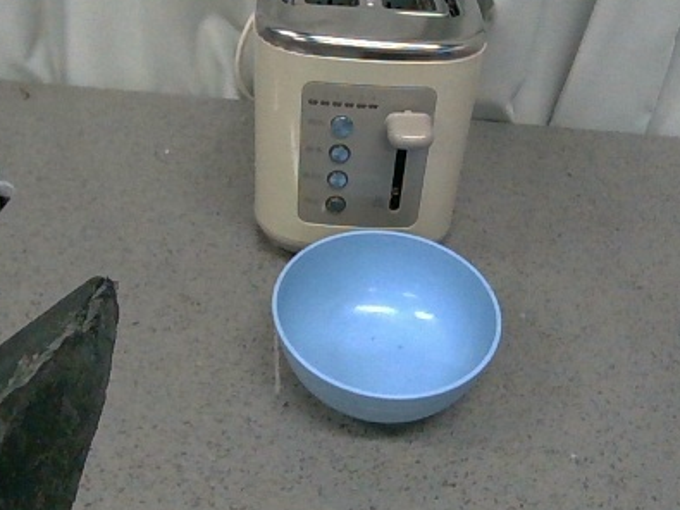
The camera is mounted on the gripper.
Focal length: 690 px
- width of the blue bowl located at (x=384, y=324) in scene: 0.131m
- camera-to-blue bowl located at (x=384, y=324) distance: 0.460m
